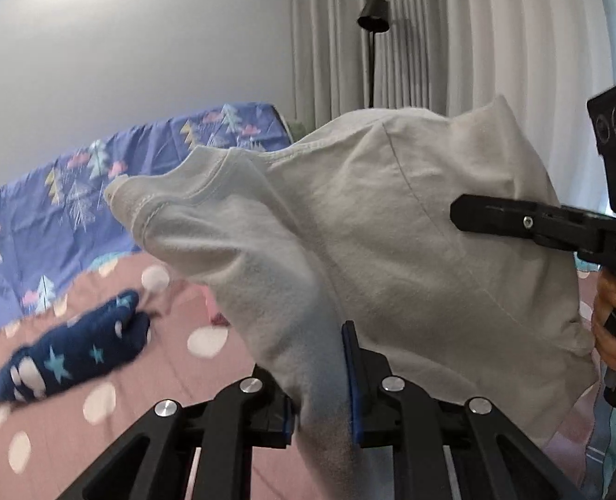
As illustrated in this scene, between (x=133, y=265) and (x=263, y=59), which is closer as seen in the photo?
(x=133, y=265)

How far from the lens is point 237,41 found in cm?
114.7

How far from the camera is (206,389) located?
307 mm

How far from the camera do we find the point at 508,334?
121 mm

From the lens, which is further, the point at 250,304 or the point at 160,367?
the point at 160,367

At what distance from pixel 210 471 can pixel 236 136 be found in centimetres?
123.0

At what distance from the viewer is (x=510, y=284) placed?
0.399 feet

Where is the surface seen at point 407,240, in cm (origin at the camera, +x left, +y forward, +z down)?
(-5.0, 13.8, -0.5)

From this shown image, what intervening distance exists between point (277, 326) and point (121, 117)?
1274 mm

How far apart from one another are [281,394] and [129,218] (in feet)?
0.300

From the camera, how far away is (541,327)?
112 millimetres

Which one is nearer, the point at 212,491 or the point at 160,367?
the point at 212,491

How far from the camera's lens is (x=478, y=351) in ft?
0.424

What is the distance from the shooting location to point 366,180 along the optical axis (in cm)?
14.5

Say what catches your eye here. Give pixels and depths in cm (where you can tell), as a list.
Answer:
- dark blue starred garment [72, 356]
- small white shirt [350, 235]: 14.9 cm
- pink spotted cover [95, 420]

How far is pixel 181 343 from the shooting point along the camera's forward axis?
378 millimetres

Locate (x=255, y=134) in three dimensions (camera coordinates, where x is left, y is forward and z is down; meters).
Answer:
(0.233, 1.162, -0.502)

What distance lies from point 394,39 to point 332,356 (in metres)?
1.290
